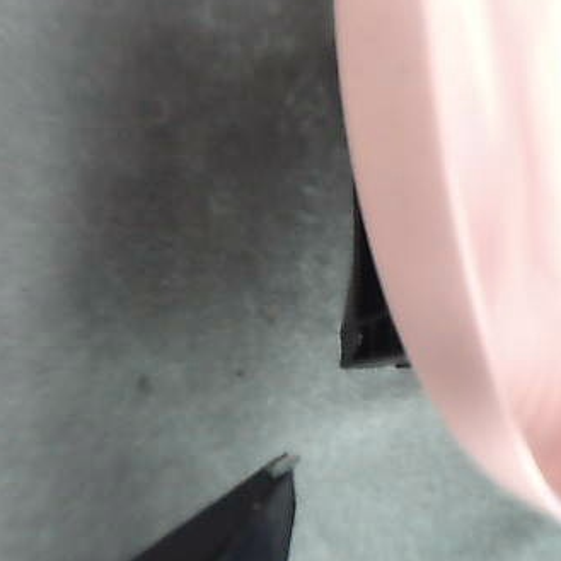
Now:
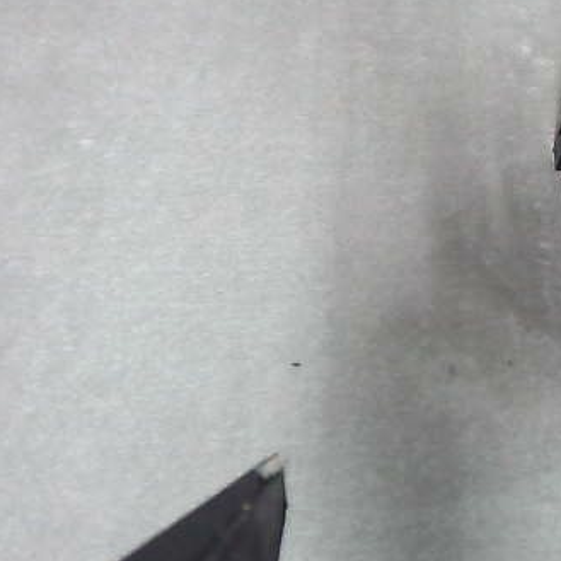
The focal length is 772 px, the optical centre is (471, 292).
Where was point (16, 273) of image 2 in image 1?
out of view
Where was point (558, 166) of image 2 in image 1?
hidden
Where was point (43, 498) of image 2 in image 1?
out of view
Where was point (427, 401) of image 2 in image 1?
[97, 435]
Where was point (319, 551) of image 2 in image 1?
out of view
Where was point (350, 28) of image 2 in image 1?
out of view
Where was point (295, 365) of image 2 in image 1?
out of view
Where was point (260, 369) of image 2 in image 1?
out of view
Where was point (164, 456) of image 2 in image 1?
out of view
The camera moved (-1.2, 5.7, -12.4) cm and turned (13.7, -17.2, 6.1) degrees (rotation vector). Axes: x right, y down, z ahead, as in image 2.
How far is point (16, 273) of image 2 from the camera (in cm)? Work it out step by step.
Match in image 1: out of view, so can't triangulate
Estimated depth ~ 37.3 cm
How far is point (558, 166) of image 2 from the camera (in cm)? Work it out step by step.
Match in image 1: hidden, so can't triangulate
Estimated depth ~ 41.6 cm
